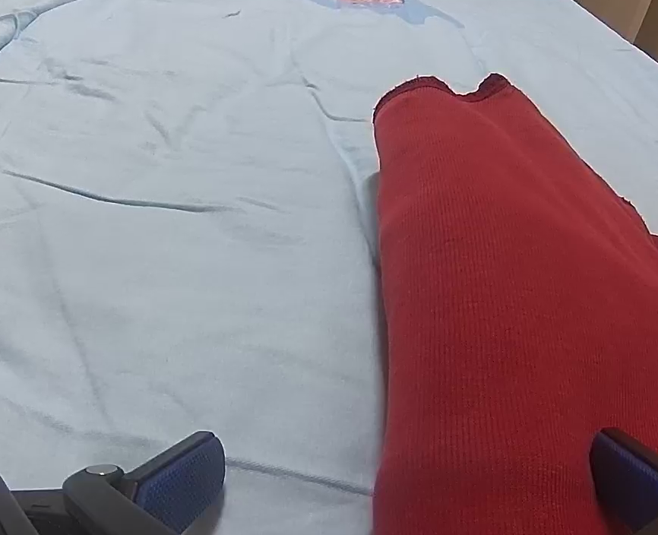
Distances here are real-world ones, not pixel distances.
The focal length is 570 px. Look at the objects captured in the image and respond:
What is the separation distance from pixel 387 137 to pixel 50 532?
217 mm

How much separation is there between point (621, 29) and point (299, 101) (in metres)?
2.122

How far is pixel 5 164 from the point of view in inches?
9.95

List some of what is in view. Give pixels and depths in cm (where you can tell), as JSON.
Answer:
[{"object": "light blue bed sheet", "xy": [97, 232], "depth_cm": 23.0}, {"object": "red garment", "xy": [523, 308]}]

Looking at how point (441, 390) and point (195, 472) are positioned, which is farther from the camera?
point (441, 390)

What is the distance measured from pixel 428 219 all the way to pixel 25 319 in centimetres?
15.0

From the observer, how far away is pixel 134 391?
0.173 metres

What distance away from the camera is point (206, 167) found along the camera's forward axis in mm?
290

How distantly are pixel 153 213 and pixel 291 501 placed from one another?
0.149m

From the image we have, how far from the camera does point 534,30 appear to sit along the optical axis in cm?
82.2

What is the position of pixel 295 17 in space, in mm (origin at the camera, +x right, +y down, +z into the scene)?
(-44, -275, 589)

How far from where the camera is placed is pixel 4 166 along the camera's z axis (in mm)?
251

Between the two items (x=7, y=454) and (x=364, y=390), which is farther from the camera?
(x=364, y=390)

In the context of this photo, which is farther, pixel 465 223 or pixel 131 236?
pixel 131 236

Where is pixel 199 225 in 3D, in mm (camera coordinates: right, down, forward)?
(-58, -19, 252)

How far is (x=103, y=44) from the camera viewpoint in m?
0.413

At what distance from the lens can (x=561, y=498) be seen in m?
0.117

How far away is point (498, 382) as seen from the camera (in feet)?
0.455
